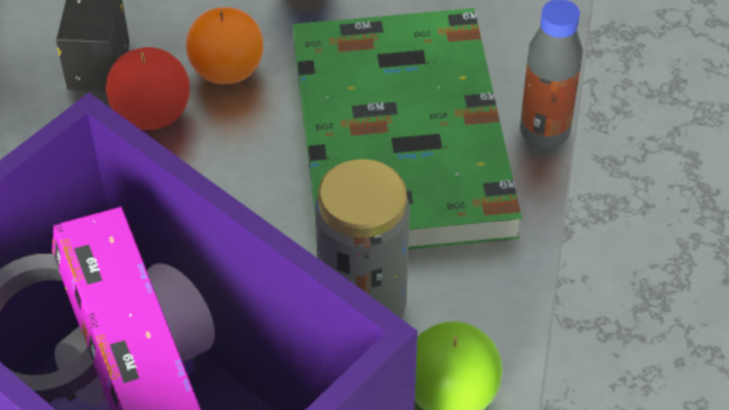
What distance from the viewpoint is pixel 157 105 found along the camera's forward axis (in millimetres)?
1315

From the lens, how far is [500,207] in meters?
1.271

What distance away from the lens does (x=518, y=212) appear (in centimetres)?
126.8

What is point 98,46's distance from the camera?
1341 mm

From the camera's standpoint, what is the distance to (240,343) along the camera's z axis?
45.24 inches

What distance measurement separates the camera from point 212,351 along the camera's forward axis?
3.932 feet

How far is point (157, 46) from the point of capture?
1421 mm

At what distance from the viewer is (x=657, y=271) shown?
2130 mm

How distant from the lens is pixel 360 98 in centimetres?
134.4
